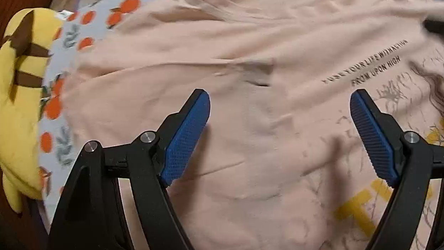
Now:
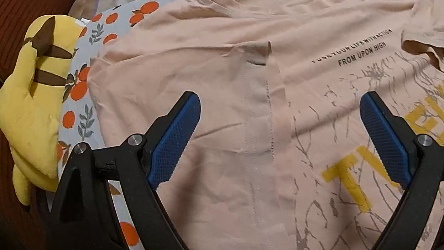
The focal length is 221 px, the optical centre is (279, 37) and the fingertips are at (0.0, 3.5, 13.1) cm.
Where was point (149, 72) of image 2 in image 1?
[127, 92]
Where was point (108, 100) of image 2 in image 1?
[83, 126]
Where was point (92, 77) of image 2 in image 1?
[65, 95]
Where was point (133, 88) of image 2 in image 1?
[110, 113]
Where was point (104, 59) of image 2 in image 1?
[78, 73]
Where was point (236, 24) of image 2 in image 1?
[232, 30]
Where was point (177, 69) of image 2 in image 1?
[160, 91]
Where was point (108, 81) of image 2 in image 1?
[82, 102]
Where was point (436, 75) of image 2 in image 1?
out of view
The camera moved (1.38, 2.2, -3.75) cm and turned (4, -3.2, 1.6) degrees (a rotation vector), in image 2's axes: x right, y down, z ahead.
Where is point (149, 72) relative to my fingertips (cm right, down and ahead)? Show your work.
In image 1: (127, 92)
Lens distortion: too large to triangulate
Estimated depth ≈ 16.8 cm
Right of the camera ≈ -11.4 cm
Down from the camera ≈ 3.1 cm
From the fingertips = (right, down, depth) − fingertips = (-11.4, 3.1, 16.8) − (0.0, 3.5, 13.1) = (-11.4, -0.4, 3.7) cm
Would the fingertips close on that exact spot? no
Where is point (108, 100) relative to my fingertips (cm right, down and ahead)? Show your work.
In image 1: (83, 126)
Lens distortion: too large to triangulate
Estimated depth ≈ 14.4 cm
Right of the camera ≈ -14.9 cm
Down from the camera ≈ 5.5 cm
From the fingertips = (right, down, depth) − fingertips = (-14.9, 5.5, 14.4) − (0.0, 3.5, 13.1) = (-14.9, 2.0, 1.3) cm
Would the fingertips close on that exact spot? no
